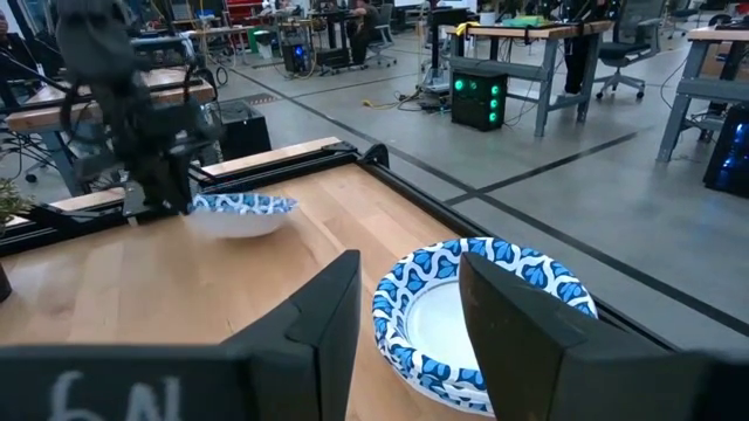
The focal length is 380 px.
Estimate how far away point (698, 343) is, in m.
1.321
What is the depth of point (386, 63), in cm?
598.8
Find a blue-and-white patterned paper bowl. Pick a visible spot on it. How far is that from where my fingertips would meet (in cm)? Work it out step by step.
Where the fingertips would meet: at (409, 272), depth: about 10.9 cm
Blue-and-white patterned paper bowl: at (235, 215), depth: about 52.3 cm
Ahead = object depth - fingertip depth = 52.3 - 10.9 = 41.4 cm
Right of the fingertips: about -20.0 cm
Down from the fingertips: about -0.8 cm
Distance = sqrt(ahead^2 + right^2 + down^2) = sqrt(41.4^2 + (-20.0)^2 + (-0.8)^2) = 46.0 cm
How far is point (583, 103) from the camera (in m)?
3.469
